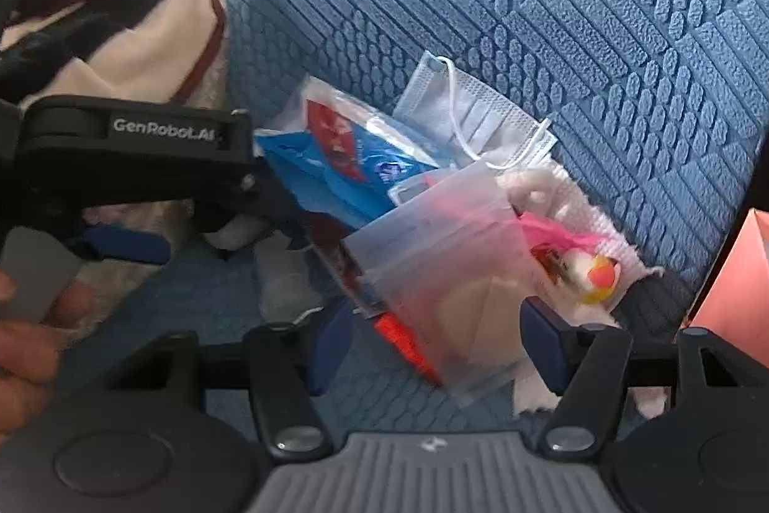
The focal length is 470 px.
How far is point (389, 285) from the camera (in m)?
0.226
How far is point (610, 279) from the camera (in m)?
0.224
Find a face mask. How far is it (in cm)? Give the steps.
Pixel: (444, 102)
Edges: (409, 81), (540, 160)
Apparent span = √((540 - 409)² + (160 - 81)²) = 153 px
Actual span ≈ 8.9 cm
Distance = focal length · actual span / apparent span = 470 · 8.9 / 153 = 27.3 cm
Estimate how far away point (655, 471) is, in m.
0.047
